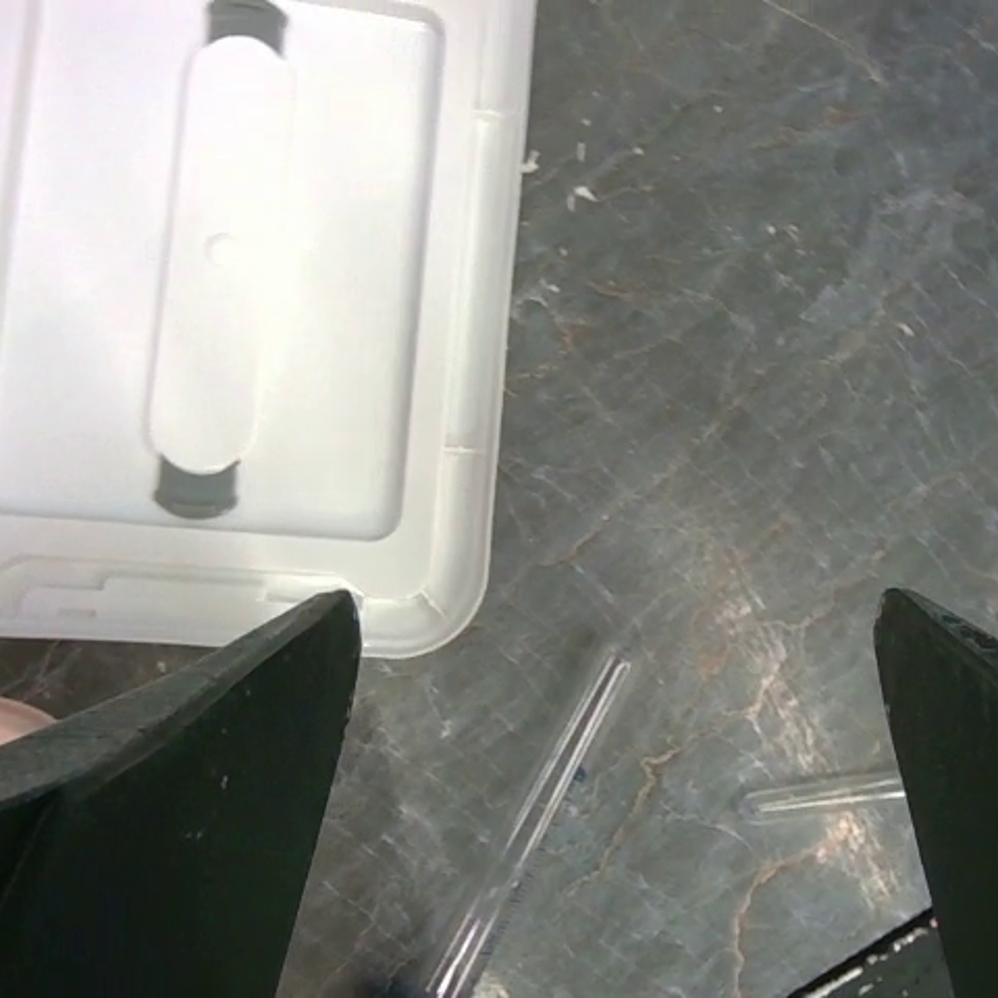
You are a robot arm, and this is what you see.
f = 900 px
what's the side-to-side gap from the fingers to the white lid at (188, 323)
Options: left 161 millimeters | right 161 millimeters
left 161 millimeters
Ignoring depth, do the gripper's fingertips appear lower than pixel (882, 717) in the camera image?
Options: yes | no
no
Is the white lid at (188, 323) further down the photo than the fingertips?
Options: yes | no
no
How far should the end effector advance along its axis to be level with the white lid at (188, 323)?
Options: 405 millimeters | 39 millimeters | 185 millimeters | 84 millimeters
185 millimeters
